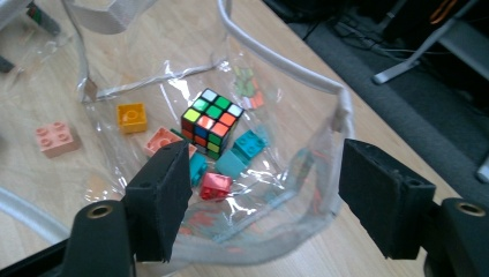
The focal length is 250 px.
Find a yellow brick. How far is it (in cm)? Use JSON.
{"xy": [132, 117], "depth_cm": 31.9}
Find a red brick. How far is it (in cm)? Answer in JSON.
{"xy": [215, 186], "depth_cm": 28.1}
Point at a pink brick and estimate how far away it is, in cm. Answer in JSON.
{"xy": [55, 139], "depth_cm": 27.7}
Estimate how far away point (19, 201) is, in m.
0.256
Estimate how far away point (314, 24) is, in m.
1.804
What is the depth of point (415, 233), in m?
0.068
